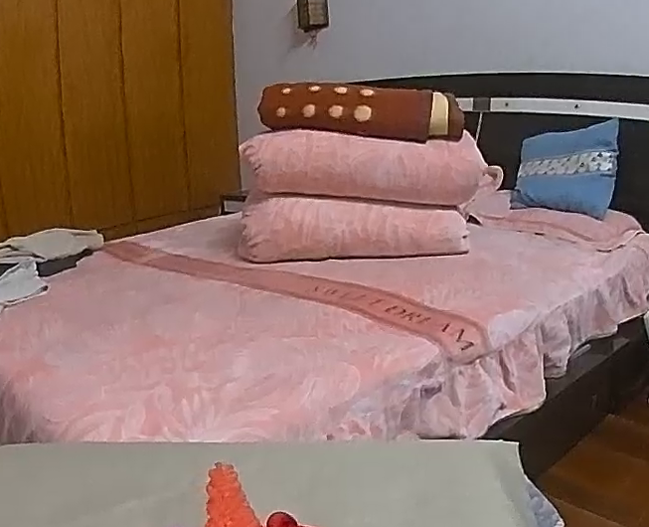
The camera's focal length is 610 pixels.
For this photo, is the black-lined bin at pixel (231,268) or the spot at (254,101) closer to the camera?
Not in this picture.
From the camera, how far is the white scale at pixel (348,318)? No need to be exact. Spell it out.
Can't see any white scale.
Give the 3D distance separating the spot at (228,261) and the pink bed at pixel (262,350). No need to be exact. Spell it out.
Seventy-two centimetres.
Of the spot at (96,315) and the spot at (320,420), which is a longer way from the camera?
The spot at (96,315).
